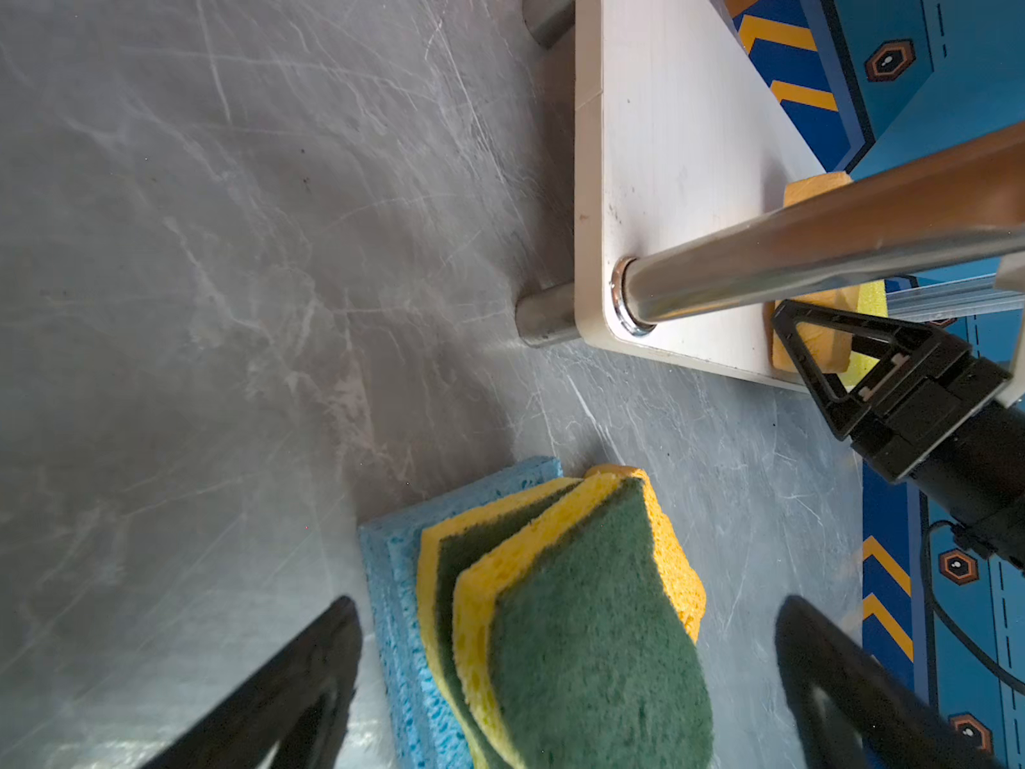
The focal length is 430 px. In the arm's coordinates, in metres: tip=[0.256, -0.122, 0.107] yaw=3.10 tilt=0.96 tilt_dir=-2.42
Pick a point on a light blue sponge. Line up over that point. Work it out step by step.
Light blue sponge: pixel (430, 743)
Where the gripper would land: (514, 604)
Error right in the picture ≈ 0.009 m, after correcting for the viewing angle (in raw pixels, the point is left of the landing spot)
Error up in the picture ≈ -0.056 m
Picture right, in the arm's axes = (cos(yaw), sin(yaw)) = (cos(3.10), sin(3.10)) = (-0.999, 0.042)
Picture up, in the arm's axes = (-sin(yaw), cos(yaw)) = (-0.042, -0.999)
Move = error right × picture right + error up × picture up = 0.009 × (-0.999, 0.042) + (-0.056) × (-0.042, -0.999) = (-0.007, 0.056) m
Goal = tip + move = (0.256, -0.122) + (-0.007, 0.056) = (0.249, -0.066) m
Distance to move = √((-0.007)² + 0.056²) = 0.056 m
Lined up to begin with (within 0.02 m)? 0.056 ≥ 0.02, so no
